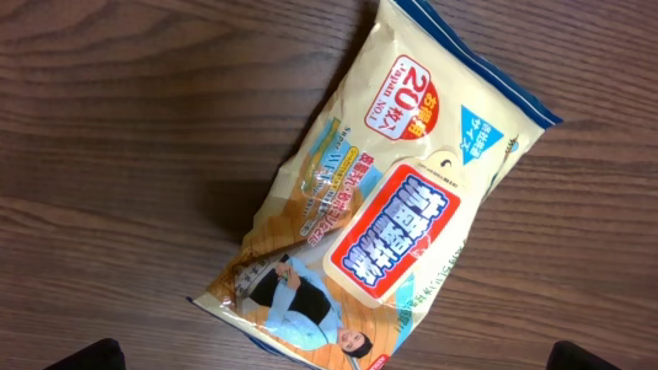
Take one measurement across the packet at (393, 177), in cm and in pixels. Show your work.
Real size ≈ 19.9 cm
Opposite edges: (278, 354), (474, 54)
Size in the image = √((474 − 278)² + (354 − 54)²) = 358 px
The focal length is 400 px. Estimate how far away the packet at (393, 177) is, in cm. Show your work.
Depth = focal length × real size ÷ size in the image = 400 × 19.9 ÷ 358 = 22.2 cm
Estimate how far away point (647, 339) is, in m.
0.330
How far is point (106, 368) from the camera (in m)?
0.086
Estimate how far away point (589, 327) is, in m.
0.319
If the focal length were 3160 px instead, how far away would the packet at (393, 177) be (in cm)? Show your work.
Depth = focal length × real size ÷ size in the image = 3160 × 19.9 ÷ 358 = 175.7 cm
